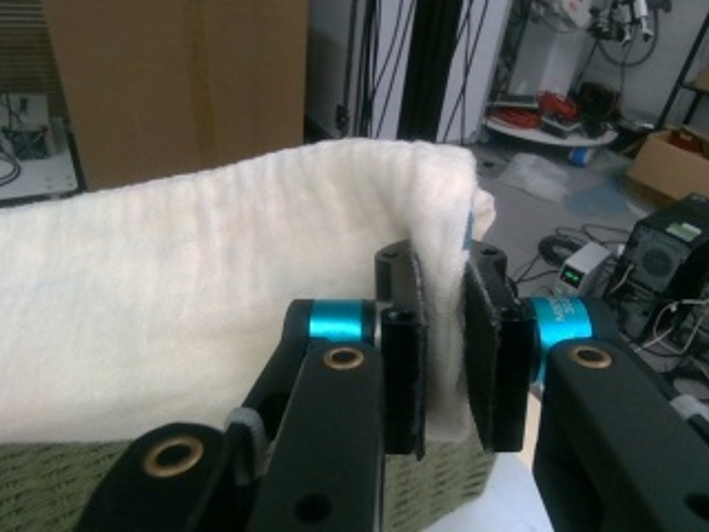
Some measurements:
Operator: Note to self: check how much farther the surface at column 329, row 29 is from the camera than the surface at column 379, row 41. (in m)
Robot: 0.83
Operator: Note to self: check how much farther the surface at column 692, row 362 is from the camera than the surface at column 231, row 373. (in m)
Robot: 1.21
Operator: Note to self: check how much farther the surface at column 395, row 475 is from the camera than the surface at column 683, row 455. (in m)
Robot: 0.19
